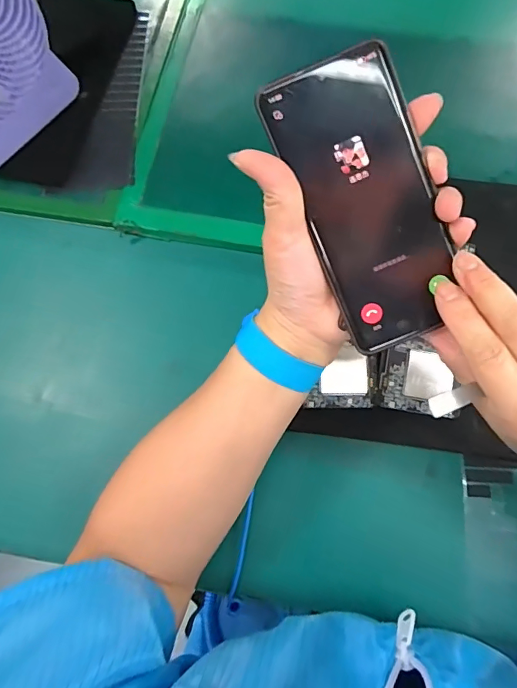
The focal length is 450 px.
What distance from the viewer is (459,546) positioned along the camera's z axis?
382 millimetres

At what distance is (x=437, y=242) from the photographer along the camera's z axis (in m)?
0.248

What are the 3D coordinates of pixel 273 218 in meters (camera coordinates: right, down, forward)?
(0.009, -0.068, 0.240)

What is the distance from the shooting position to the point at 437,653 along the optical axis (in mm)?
249

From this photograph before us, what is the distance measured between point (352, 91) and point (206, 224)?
0.887 feet

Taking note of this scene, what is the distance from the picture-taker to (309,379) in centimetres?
30.5

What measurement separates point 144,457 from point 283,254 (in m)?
0.170

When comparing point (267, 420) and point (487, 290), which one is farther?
point (267, 420)

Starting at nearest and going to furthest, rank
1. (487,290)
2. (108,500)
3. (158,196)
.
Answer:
(487,290) < (108,500) < (158,196)

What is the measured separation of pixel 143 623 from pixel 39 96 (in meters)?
0.454

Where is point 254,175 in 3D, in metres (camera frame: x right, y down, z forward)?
(-0.001, -0.086, 0.224)

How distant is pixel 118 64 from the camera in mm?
503

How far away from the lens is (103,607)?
275mm

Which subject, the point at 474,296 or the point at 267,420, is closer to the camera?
the point at 474,296

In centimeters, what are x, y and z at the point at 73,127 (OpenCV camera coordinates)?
(-19.0, -22.8, 47.6)

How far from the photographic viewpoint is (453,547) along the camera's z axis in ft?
1.261

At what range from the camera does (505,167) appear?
45.8cm

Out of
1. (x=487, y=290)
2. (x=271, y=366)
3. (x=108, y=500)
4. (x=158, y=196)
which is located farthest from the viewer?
(x=158, y=196)

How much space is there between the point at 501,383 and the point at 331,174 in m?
0.142

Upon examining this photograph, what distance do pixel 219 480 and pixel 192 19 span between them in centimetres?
50.1

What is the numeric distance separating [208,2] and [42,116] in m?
0.235

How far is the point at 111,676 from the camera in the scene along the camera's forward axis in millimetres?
240

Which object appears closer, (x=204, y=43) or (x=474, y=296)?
(x=474, y=296)
